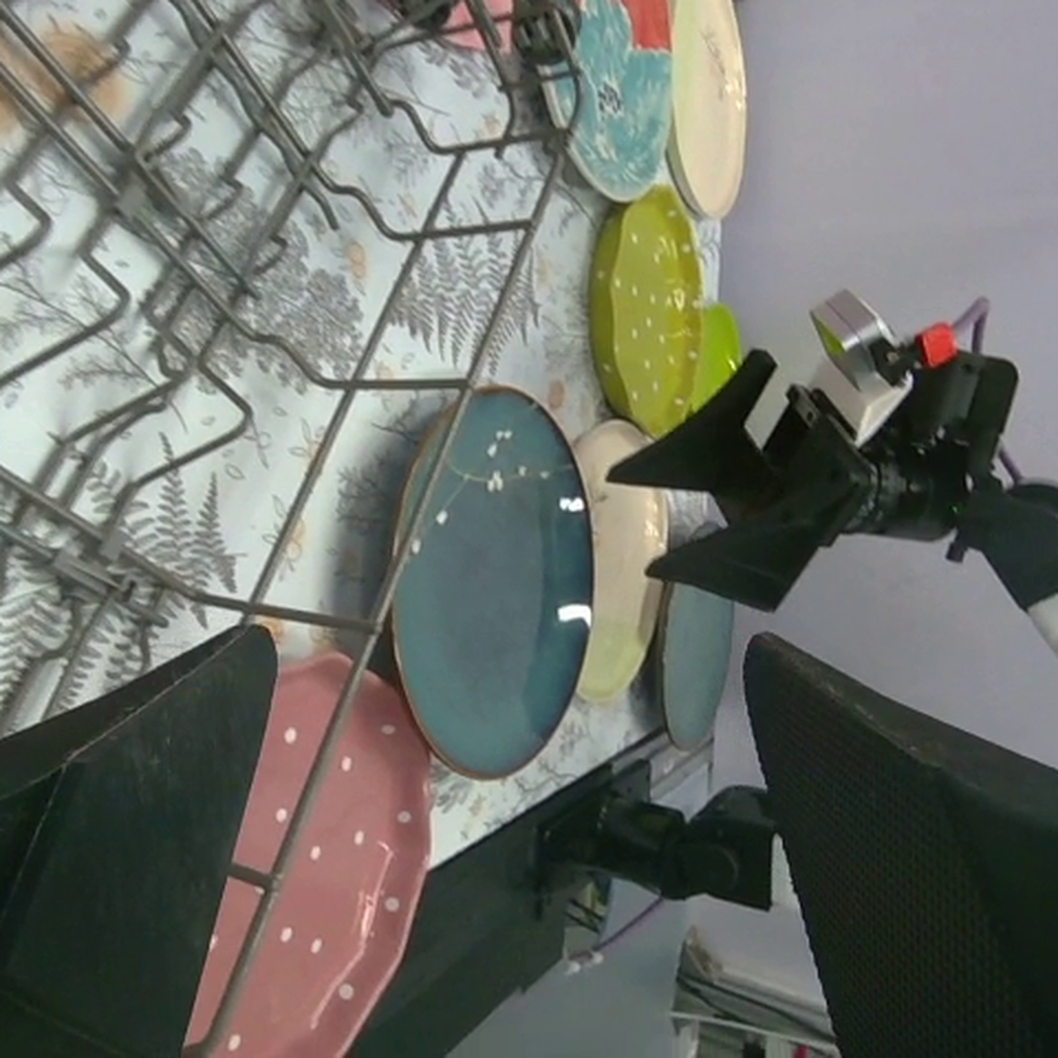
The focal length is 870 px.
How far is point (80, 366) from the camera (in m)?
0.29
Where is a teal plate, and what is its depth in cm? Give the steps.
Pixel: (494, 585)
Edges: (492, 389), (492, 776)
Size in the image = 776 - 389 = 387 px
Actual size ≈ 20.8 cm
Distance from the camera = focal length × actual size / size in the image = 870 × 20.8 / 387 = 46.8 cm
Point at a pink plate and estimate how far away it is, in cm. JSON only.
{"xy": [342, 913], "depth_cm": 40.9}
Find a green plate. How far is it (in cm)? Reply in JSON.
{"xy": [646, 281], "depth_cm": 67.9}
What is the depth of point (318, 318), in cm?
38.3
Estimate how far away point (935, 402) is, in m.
0.50
